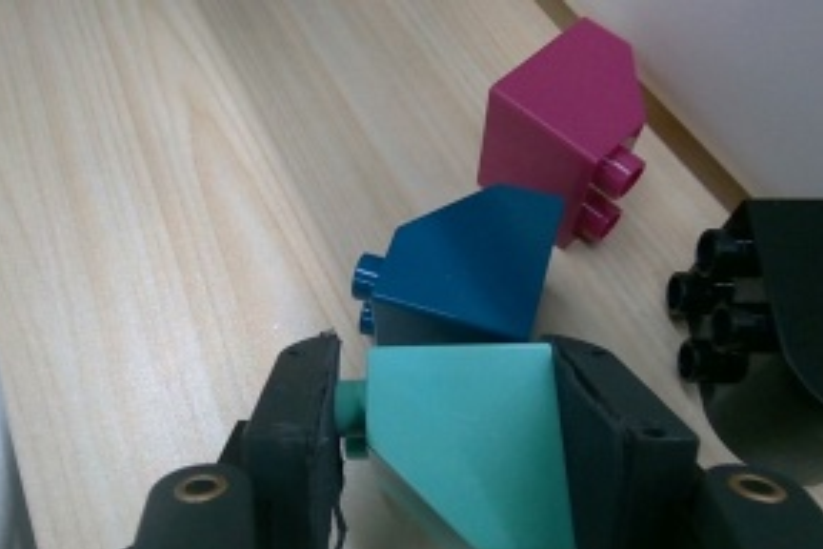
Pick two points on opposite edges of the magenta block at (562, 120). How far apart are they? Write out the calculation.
Actual size ≈ 3.4 cm
Edges: (507, 77), (635, 178)
Size in the image = sqrt((635 - 507)^2 + (178 - 77)^2) = 163 px
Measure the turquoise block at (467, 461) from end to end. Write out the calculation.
Actual size ≈ 2.5 cm
Edges: (462, 348), (472, 548)
Size in the image = sqrt((472 - 462)^2 + (548 - 348)^2) = 200 px
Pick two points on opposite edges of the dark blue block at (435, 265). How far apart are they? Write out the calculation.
Actual size ≈ 3.5 cm
Edges: (357, 268), (546, 263)
Size in the image = sqrt((546 - 357)^2 + (268 - 263)^2) = 189 px
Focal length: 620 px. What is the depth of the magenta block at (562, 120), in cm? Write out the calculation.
Distance from the camera = focal length * actual size / size in the image = 620 * 3.4 / 163 = 12.9 cm
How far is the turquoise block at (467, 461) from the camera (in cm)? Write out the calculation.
Distance from the camera = focal length * actual size / size in the image = 620 * 2.5 / 200 = 7.8 cm
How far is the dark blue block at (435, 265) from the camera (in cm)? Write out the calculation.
Distance from the camera = focal length * actual size / size in the image = 620 * 3.5 / 189 = 11.5 cm
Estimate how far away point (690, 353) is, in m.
0.13
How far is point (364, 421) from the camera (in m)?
0.08
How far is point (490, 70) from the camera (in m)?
0.18
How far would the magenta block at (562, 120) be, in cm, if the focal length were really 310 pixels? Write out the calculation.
Distance from the camera = focal length * actual size / size in the image = 310 * 3.4 / 163 = 6.5 cm
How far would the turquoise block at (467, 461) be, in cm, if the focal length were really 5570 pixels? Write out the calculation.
Distance from the camera = focal length * actual size / size in the image = 5570 * 2.5 / 200 = 69.6 cm
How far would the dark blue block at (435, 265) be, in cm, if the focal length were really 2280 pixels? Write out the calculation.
Distance from the camera = focal length * actual size / size in the image = 2280 * 3.5 / 189 = 42.2 cm
